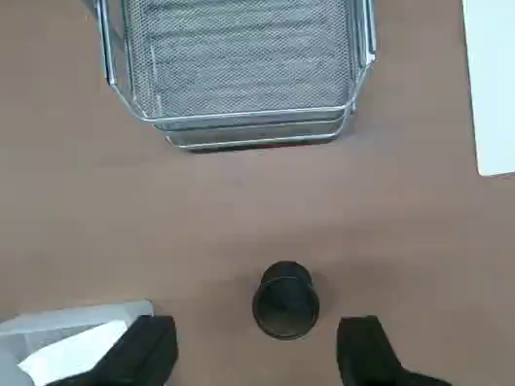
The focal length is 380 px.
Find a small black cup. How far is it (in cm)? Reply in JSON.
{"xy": [285, 301], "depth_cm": 50.0}
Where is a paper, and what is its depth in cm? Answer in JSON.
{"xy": [73, 355], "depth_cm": 61.2}
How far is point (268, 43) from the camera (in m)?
0.414
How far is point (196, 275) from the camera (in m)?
0.596
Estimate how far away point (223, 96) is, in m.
0.420
